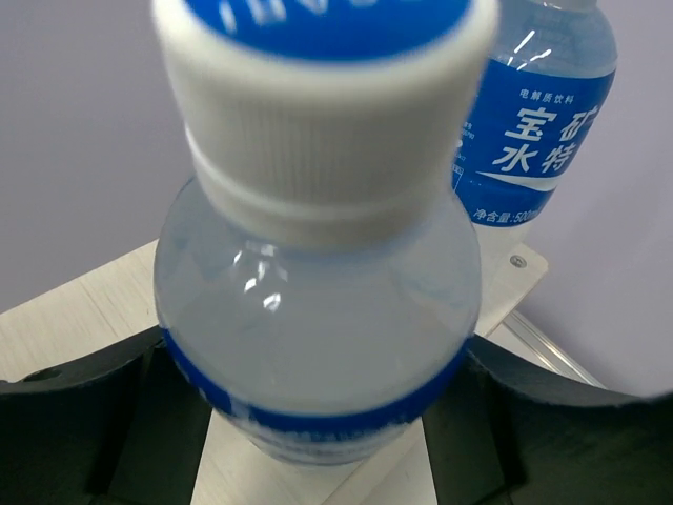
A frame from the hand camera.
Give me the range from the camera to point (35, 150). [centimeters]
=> 32.0 centimeters.
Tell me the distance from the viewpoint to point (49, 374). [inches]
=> 3.0 inches.
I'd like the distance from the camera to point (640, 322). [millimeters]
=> 583 millimeters.
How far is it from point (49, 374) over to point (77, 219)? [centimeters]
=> 35.9 centimeters.
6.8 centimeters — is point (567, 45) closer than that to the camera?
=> No.
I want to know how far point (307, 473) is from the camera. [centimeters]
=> 19.7 centimeters.
